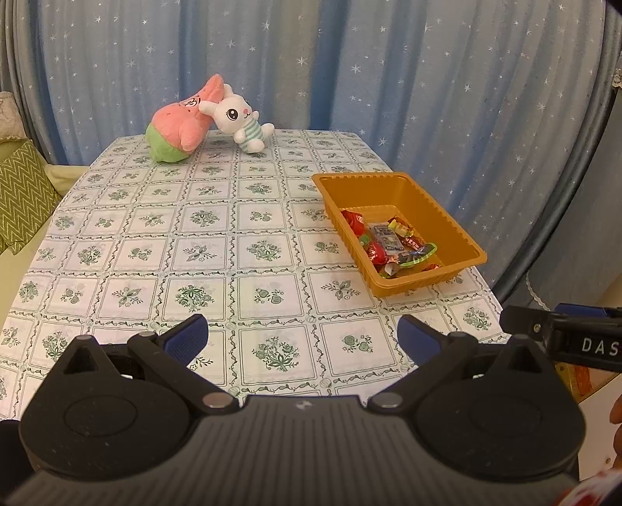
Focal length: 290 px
### What's the z-distance of the spot at pixel <352, 369> from the camera, in centimeters? Tell me briefly.
Depth: 30.7 cm.

### How far away does the spot at pixel <209, 271> sit from the point where this was shot, in centimeters? Tell me briefly.
39.6 cm.

### Next: the spot at pixel <158, 284> or the spot at pixel <111, 49>, which is closer to the camera? Answer in a sentence.
The spot at pixel <158, 284> is closest.

### Tell me how far it is between the spot at pixel <209, 271> and the spot at pixel <352, 369>. Measure in centimeters. Tell me briefly.
Roughly 23.3 cm in a straight line.

